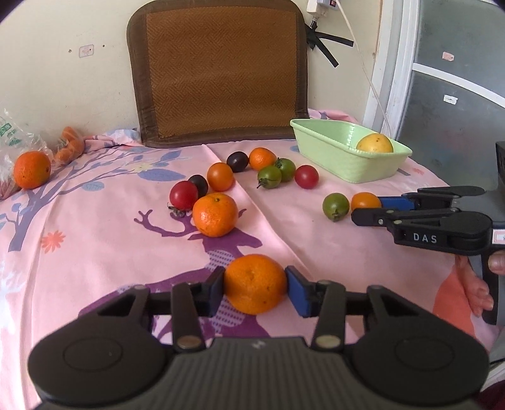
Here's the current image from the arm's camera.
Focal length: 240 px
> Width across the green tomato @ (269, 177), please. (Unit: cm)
2.8 centimeters.
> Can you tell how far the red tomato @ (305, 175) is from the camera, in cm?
27.3 centimeters.
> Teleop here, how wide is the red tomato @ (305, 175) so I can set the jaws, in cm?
2.9 centimeters.
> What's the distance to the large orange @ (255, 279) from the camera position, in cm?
13.6 centimeters.
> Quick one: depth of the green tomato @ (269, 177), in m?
0.264 meters.
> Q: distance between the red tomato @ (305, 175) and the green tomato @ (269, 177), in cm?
4.6 centimeters.
